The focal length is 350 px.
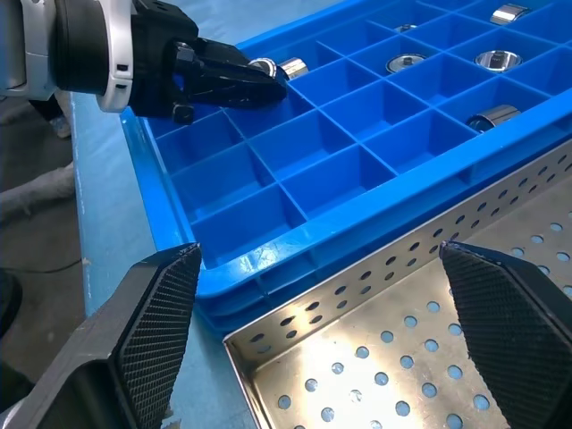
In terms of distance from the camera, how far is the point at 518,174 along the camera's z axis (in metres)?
0.179

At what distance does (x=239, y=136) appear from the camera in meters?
0.247

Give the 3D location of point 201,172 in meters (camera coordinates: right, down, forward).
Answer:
(-0.052, -0.028, 0.236)

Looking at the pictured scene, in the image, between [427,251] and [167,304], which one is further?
[427,251]

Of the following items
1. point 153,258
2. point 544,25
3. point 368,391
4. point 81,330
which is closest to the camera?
point 81,330

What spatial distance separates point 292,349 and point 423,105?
170 mm

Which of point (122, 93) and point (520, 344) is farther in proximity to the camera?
point (122, 93)

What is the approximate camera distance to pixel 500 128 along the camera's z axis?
0.588ft

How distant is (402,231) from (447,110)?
97 millimetres

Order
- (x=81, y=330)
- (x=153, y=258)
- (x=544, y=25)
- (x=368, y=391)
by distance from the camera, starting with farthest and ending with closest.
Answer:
(x=544, y=25) > (x=368, y=391) > (x=153, y=258) > (x=81, y=330)

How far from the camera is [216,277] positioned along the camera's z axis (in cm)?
14.6

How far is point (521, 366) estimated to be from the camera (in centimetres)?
6.8

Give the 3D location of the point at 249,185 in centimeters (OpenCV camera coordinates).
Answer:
(-2.2, -2.1, 25.5)

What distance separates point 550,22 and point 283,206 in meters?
0.262

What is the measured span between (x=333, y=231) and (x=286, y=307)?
39 millimetres

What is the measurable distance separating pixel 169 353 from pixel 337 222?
9.7 centimetres

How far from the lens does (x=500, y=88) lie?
0.229 m

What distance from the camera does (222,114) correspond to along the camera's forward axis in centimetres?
25.8

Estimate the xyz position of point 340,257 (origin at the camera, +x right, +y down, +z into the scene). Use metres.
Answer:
(0.029, 0.021, 0.172)

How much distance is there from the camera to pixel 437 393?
161 millimetres

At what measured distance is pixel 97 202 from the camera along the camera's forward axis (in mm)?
307

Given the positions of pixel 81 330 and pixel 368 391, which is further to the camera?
pixel 368 391

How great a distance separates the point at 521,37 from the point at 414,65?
80mm
